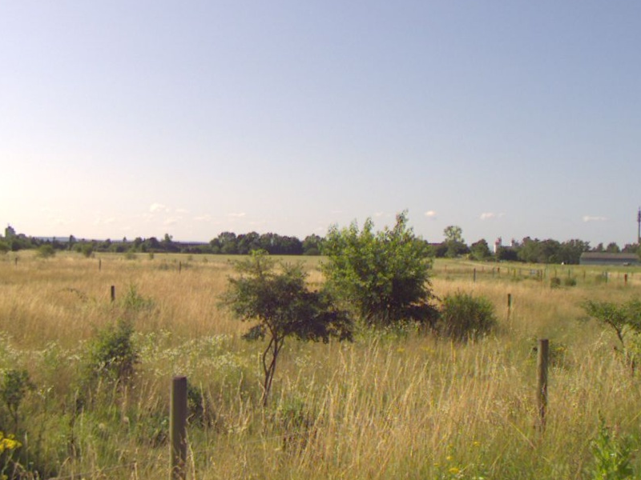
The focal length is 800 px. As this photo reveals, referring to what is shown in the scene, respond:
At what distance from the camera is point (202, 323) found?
18165 millimetres

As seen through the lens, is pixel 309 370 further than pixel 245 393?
Yes

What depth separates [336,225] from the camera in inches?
1003

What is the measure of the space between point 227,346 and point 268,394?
4.15m

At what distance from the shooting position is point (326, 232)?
82.5 ft

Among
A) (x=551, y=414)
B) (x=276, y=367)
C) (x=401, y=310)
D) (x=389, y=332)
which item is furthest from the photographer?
(x=401, y=310)

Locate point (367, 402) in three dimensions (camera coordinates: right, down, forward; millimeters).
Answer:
(740, 2572, 13252)

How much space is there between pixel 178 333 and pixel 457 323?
9387mm

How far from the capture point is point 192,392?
37.6ft

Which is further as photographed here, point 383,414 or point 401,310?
point 401,310

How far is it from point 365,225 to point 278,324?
14008 mm

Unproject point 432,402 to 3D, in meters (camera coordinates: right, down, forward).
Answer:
(1.72, 2.48, 12.94)

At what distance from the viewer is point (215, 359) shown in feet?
49.4

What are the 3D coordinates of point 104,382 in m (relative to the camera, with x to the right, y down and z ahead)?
(-3.33, 2.13, 11.94)

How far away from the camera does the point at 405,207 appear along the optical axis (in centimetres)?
2488

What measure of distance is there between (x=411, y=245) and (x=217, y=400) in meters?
12.8

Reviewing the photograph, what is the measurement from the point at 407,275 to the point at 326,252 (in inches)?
112

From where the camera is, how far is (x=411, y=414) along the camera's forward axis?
43.6 feet

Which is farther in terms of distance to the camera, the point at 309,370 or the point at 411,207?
the point at 411,207

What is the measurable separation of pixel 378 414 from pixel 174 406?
341 cm

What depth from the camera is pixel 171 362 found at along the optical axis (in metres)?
14.0

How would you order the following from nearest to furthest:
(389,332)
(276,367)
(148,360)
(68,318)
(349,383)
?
(349,383) < (148,360) < (276,367) < (68,318) < (389,332)

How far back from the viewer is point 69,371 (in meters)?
12.2
